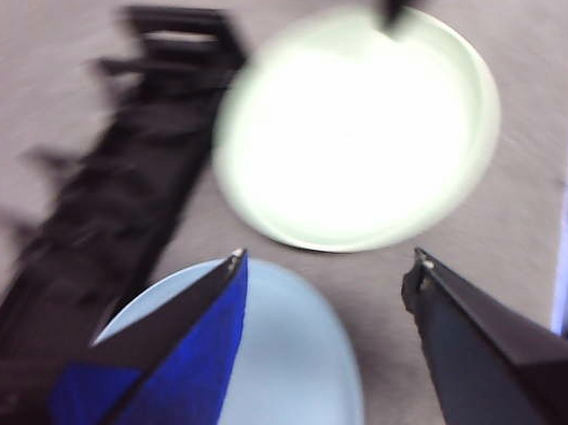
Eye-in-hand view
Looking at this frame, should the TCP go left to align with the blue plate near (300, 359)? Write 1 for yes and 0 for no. 1
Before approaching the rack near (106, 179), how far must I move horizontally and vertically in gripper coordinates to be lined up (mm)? It's 195 mm left and 88 mm down.
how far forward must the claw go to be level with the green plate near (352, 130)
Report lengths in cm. Roughly 28.4 cm.
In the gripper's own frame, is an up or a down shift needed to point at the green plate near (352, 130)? It's down in the gripper's frame.
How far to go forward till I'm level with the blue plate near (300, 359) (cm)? I'd say 15.5 cm.
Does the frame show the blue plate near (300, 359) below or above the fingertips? The blue plate near (300, 359) appears below the fingertips in the frame.
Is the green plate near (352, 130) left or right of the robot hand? Right, I think.
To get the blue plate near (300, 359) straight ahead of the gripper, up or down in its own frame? It's down.
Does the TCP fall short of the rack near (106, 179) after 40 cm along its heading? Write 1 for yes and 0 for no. 0
